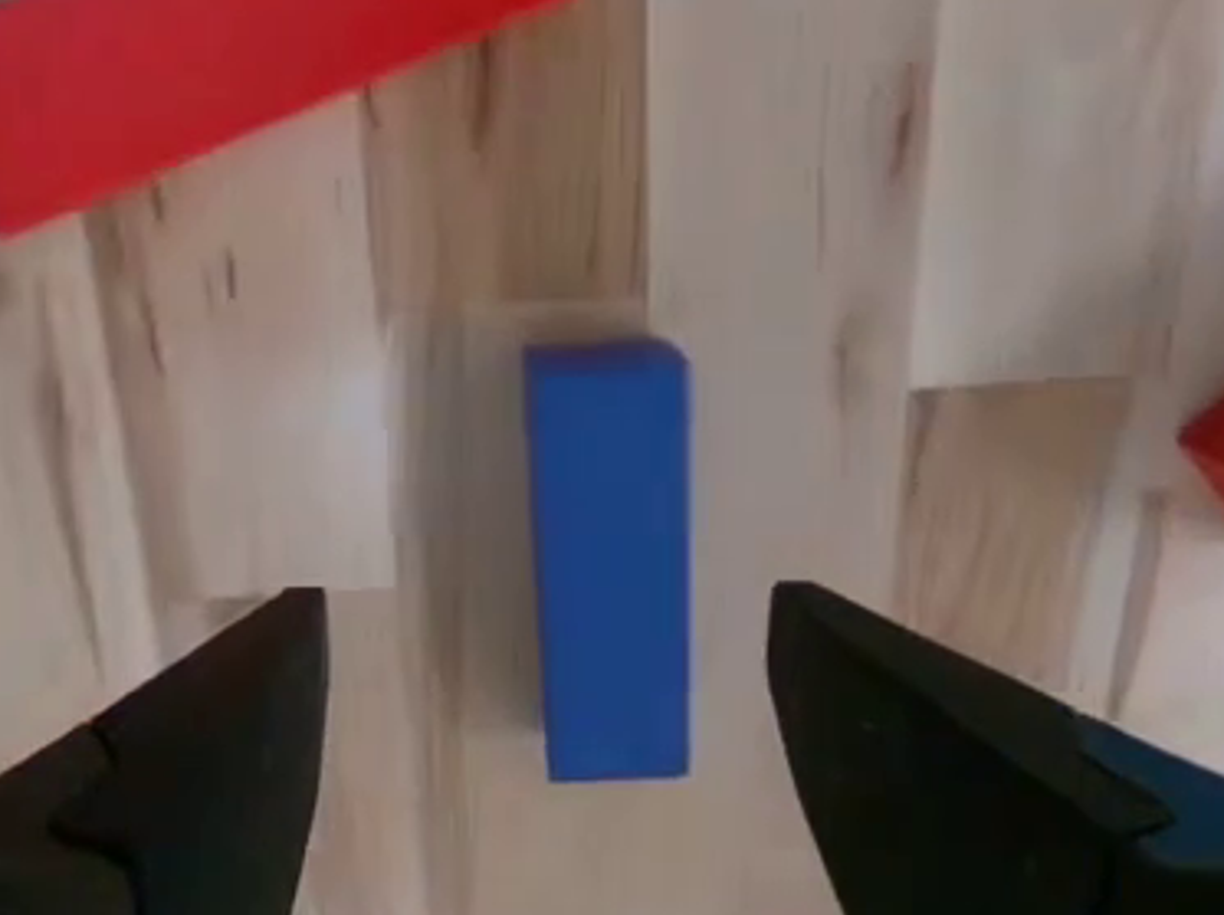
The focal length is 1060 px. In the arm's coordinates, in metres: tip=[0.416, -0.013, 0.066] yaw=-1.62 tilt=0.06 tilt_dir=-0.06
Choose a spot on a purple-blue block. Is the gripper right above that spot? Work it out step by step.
Purple-blue block: pixel (605, 555)
Spot straight below the gripper: (529, 452)
Offset right in the picture ≈ 0.013 m
Offset up in the picture ≈ -0.018 m
Picture right, in the arm's axes = (cos(yaw), sin(yaw)) = (cos(-1.62), sin(-1.62)) = (-0.049, -0.999)
Picture up, in the arm's axes = (-sin(yaw), cos(yaw)) = (0.999, -0.049)
Move = offset right * picture right + offset up * picture up = 0.013 * (-0.049, -0.999) + (-0.018) * (0.999, -0.049) = (-0.019, -0.012) m
Goal = tip + move = (0.416, -0.013) + (-0.019, -0.012) = (0.397, -0.025) m
Distance to move = sqrt((-0.019)^2 + (-0.012)^2) = 0.022 m
Lined up (within 0.02 m)? 0.022 >= 0.02, so no
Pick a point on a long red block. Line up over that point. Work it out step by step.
Long red block: pixel (237, 24)
Spot straight below the gripper: (529, 452)
Offset right in the picture ≈ -0.040 m
Offset up in the picture ≈ 0.062 m
Picture right, in the arm's axes = (cos(yaw), sin(yaw)) = (cos(-1.62), sin(-1.62)) = (-0.049, -0.999)
Picture up, in the arm's axes = (-sin(yaw), cos(yaw)) = (0.999, -0.049)
Move = offset right * picture right + offset up * picture up = -0.040 * (-0.049, -0.999) + 0.062 * (0.999, -0.049) = (0.064, 0.037) m
Goal = tip + move = (0.416, -0.013) + (0.064, 0.037) = (0.480, 0.024) m
Distance to move = sqrt(0.064^2 + 0.037^2) = 0.074 m
Already lined up (within 0.02 m)? 0.074 >= 0.02, so no
